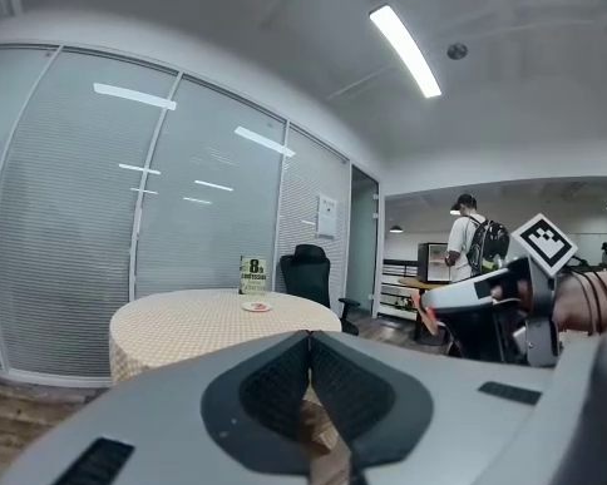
How far is the surface at column 343, row 138 to the plate seen at column 257, row 306? I need it in metres. Tell me briefly. The distance is about 2.41 m.
Find the distance between the plate seen at column 257, row 306 and the camera. I need it in metres. Tell me briefly. Roughly 0.91 m.
distance camera the surface at column 181, row 128
I need it in metres. Tell me briefly. The surface at column 181, row 128 sits about 1.11 m away.
Tell me how far into the scene the surface at column 385, row 95 sits, measured from the camera. I need it in metres. Tell me briefly. I'd estimate 2.17 m.
How far is the surface at column 447, row 280 from me, looking through this camera? I need it in metres. Tell me briefly. Roughly 1.92 m from the viewpoint.
